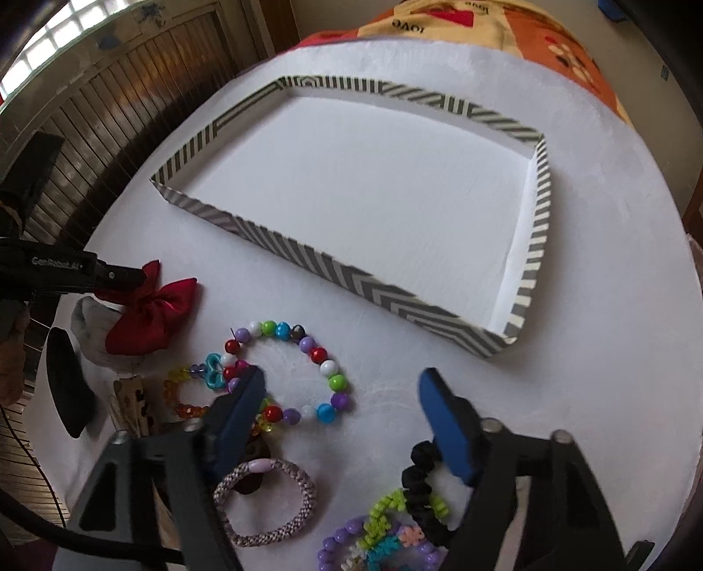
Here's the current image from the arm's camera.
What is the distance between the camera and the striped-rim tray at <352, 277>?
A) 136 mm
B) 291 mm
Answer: A
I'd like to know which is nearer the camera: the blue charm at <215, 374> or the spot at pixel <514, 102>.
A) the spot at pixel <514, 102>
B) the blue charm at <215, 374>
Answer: B
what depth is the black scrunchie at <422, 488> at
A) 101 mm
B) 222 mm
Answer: A
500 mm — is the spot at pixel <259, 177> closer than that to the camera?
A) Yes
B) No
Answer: A
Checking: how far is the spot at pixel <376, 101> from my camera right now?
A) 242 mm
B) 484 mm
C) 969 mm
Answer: A
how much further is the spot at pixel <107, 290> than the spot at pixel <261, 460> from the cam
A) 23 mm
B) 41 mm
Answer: B
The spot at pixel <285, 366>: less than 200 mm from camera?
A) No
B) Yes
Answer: B
